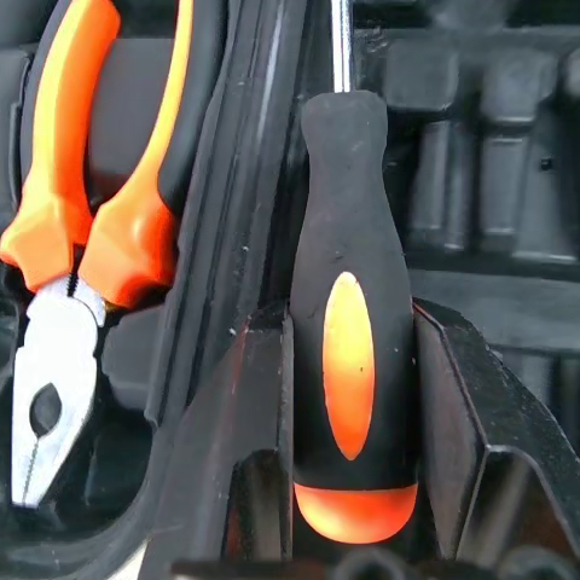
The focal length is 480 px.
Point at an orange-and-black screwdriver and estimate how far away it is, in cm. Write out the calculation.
Location: (352, 351)
Opposite edges: (294, 273), (406, 270)
Span in the image = √((406 − 294)² + (273 − 270)²) = 112 px
Actual span ≈ 1.9 cm
Distance = focal length × actual span ÷ span in the image = 480 × 1.9 ÷ 112 = 8.1 cm
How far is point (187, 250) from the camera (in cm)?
10.4
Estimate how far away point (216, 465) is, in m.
0.054
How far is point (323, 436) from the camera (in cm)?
7.4
